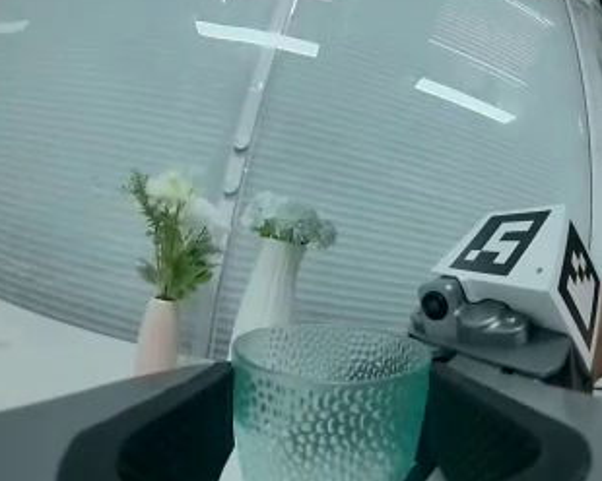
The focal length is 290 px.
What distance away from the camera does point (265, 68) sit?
633 mm

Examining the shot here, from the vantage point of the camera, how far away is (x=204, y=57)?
24.46 inches

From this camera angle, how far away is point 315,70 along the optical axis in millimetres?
649

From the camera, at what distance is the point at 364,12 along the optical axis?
67.1cm

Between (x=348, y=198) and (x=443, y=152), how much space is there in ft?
0.957

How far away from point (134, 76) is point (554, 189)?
4.008 ft

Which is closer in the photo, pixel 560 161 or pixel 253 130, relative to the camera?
pixel 253 130

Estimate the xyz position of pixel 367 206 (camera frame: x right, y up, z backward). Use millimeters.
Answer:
(152, 78, -651)

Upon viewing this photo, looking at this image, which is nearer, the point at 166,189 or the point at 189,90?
the point at 166,189

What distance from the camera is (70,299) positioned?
0.574m

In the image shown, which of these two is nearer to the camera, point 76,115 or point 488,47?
point 76,115

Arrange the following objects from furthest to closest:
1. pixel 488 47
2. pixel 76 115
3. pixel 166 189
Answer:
pixel 488 47, pixel 76 115, pixel 166 189

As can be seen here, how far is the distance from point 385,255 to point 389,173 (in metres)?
0.194

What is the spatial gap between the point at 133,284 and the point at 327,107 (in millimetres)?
585

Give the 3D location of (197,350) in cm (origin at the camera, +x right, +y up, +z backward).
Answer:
(-22.2, -23.1, -59.4)

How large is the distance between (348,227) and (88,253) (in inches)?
22.78

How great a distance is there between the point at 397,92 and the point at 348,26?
22.7 centimetres

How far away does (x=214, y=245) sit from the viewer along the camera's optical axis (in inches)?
18.63

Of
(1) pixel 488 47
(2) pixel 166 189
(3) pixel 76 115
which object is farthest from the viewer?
(1) pixel 488 47

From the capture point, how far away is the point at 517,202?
69.9 centimetres

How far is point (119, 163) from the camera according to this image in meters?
0.595

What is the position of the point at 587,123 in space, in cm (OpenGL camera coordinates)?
(107.6, 44.8, -76.1)

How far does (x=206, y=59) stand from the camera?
0.621 metres
